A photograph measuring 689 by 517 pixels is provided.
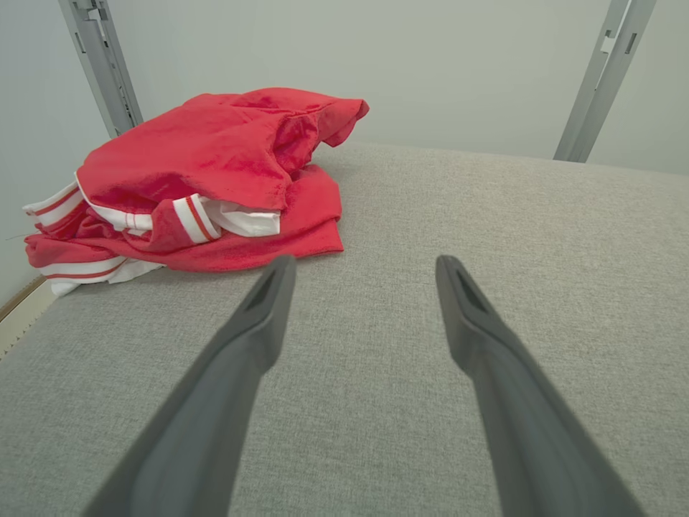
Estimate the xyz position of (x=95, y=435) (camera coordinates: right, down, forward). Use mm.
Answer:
(-144, 102, 203)

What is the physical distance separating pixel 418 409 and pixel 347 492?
0.192 ft

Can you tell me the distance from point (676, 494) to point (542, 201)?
10.56 inches

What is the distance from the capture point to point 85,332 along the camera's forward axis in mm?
255

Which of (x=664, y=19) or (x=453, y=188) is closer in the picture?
(x=453, y=188)

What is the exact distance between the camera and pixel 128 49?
74.1 cm

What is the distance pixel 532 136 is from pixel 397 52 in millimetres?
339

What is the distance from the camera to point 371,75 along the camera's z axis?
70.9cm

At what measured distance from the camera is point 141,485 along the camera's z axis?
5.4 centimetres

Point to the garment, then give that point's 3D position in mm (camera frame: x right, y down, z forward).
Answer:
(203, 187), at (-97, -49, 242)

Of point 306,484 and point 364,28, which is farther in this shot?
point 364,28

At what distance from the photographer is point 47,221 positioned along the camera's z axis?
10.50 inches

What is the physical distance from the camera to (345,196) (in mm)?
371

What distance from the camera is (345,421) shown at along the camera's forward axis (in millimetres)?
206

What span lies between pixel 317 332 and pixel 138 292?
0.149 metres

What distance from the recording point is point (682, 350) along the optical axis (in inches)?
8.99

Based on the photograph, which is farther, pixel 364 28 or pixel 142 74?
pixel 142 74

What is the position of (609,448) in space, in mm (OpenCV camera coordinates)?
(150, 108, 191)
